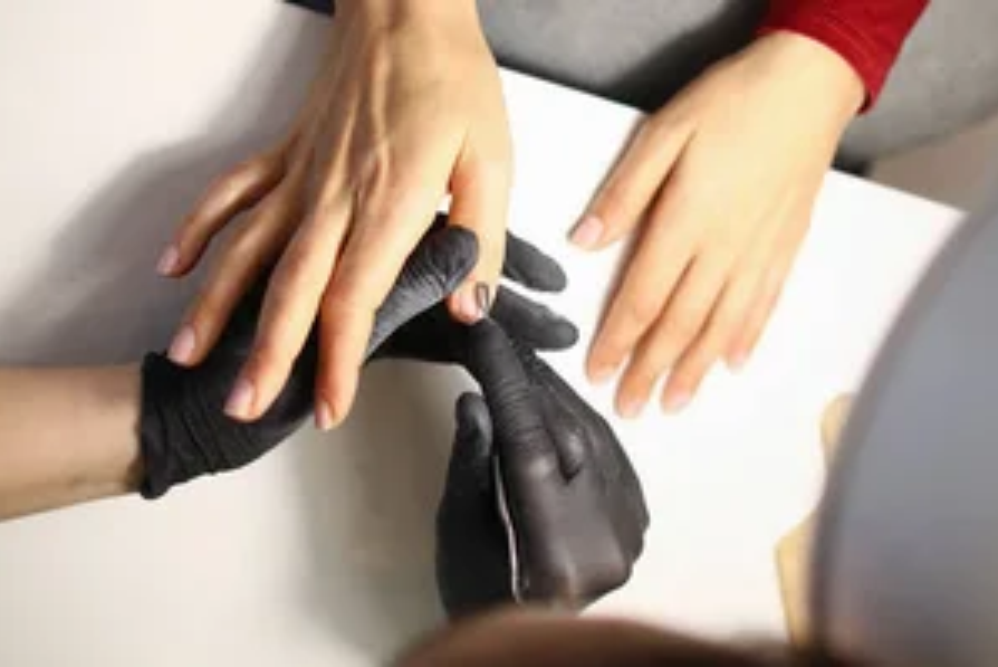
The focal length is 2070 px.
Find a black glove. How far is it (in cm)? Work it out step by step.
Location: (400, 320)
Endpoints: (138, 440), (554, 263)
Apparent size = sqrt((554 - 138)^2 + (440 - 263)^2) = 452 px
Actual size ≈ 18.5 cm
Depth = focal length * actual size / apparent size = 2070 * 18.5 / 452 = 84.7 cm
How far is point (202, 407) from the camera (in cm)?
83.5
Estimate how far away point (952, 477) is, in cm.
41.4
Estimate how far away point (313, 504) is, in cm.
88.8
